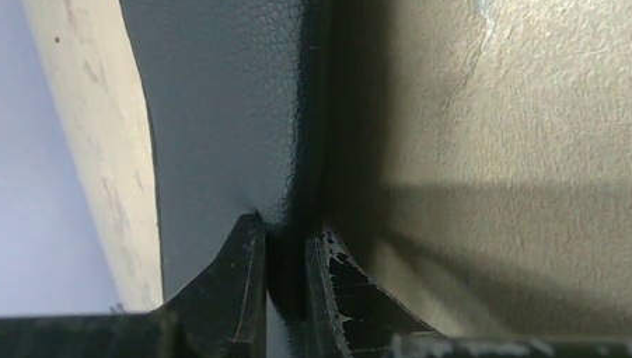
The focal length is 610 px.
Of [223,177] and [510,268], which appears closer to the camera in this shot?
[510,268]

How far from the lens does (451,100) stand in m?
0.12

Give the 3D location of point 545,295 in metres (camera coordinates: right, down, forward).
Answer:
(0.041, 0.021, 0.113)

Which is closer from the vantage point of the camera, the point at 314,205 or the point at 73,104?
the point at 314,205

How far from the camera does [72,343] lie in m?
0.03

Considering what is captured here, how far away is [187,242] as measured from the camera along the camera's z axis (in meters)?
0.19

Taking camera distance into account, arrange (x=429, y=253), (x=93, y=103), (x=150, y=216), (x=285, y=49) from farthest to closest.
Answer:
(x=93, y=103), (x=150, y=216), (x=429, y=253), (x=285, y=49)

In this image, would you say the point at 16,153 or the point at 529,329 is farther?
the point at 16,153

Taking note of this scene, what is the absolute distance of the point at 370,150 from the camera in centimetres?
14.6

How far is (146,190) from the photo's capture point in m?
0.39

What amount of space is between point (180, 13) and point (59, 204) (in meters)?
0.64

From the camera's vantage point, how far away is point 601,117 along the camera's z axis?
8.9cm

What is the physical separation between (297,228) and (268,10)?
47 millimetres

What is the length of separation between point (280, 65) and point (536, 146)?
0.05 metres

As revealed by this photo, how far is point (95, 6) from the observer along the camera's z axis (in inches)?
13.70

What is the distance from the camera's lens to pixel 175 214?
193 millimetres

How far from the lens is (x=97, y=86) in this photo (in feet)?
1.38

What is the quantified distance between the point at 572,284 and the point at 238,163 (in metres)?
0.08

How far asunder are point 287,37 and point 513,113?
4.3cm

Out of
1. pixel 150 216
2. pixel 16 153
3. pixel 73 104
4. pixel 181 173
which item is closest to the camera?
pixel 181 173

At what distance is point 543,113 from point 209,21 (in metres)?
0.08

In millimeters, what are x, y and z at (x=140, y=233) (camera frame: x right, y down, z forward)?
(-133, 41, 461)

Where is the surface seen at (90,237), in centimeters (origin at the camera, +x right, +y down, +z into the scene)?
(-27.4, 7.1, 73.7)
